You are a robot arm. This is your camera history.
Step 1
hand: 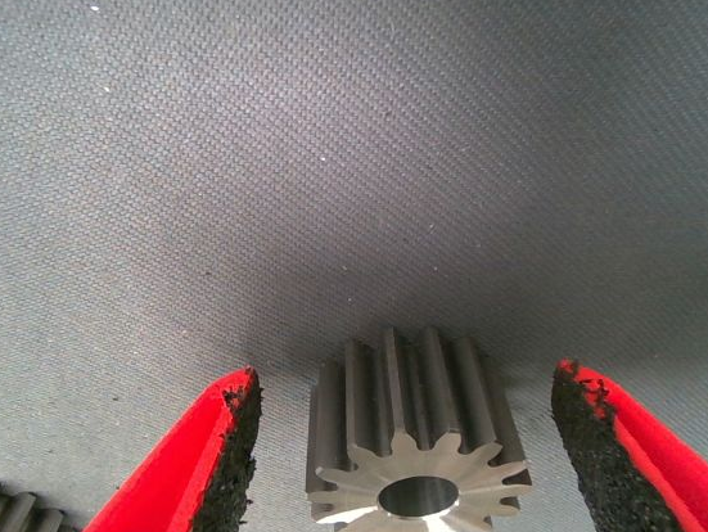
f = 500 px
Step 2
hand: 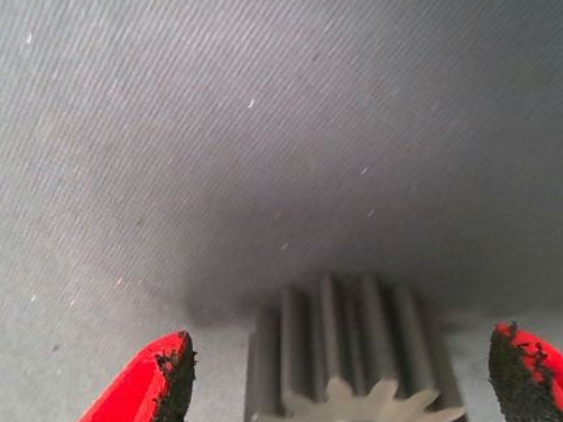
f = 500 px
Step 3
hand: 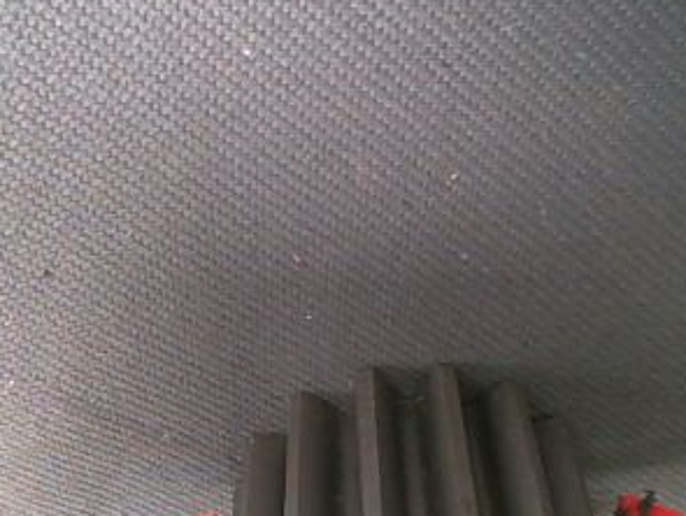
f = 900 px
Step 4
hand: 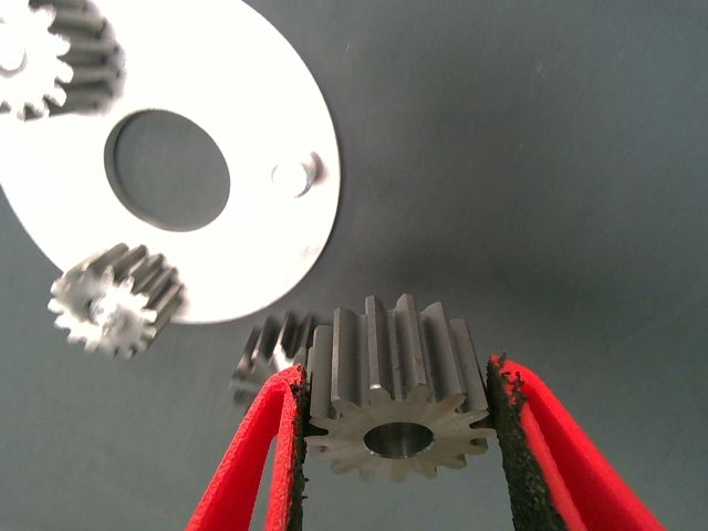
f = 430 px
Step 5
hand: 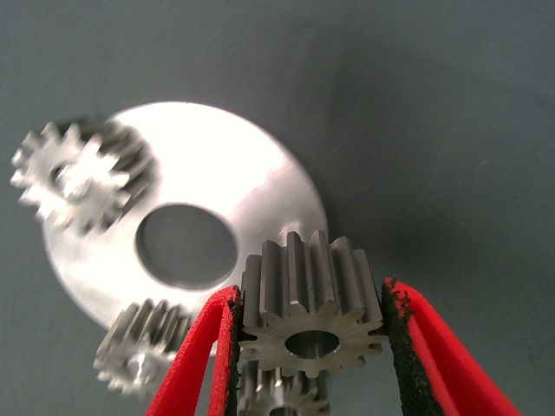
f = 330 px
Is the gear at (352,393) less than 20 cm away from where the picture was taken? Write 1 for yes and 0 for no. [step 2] 1
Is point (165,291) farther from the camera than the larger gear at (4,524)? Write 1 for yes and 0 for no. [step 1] 0
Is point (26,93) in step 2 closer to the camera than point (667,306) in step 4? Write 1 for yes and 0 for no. 1
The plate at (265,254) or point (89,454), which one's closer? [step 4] the plate at (265,254)
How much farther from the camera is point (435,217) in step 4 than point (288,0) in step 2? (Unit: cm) 11.5 cm
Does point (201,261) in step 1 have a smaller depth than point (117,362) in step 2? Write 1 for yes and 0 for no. 1
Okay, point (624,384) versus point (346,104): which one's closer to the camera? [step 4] point (346,104)
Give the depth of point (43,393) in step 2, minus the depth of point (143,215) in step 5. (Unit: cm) -3.2 cm
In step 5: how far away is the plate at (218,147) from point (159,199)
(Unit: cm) 3.7 cm
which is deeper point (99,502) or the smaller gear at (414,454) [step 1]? point (99,502)
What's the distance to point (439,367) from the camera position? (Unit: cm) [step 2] 9.0 cm
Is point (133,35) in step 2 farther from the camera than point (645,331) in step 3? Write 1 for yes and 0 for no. 0
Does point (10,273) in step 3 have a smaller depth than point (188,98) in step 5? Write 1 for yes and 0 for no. 1
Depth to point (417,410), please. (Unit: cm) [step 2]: 8.5 cm
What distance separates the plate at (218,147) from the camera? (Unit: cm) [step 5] 14.4 cm
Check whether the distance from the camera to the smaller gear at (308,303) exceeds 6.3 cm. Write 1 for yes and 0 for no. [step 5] 1
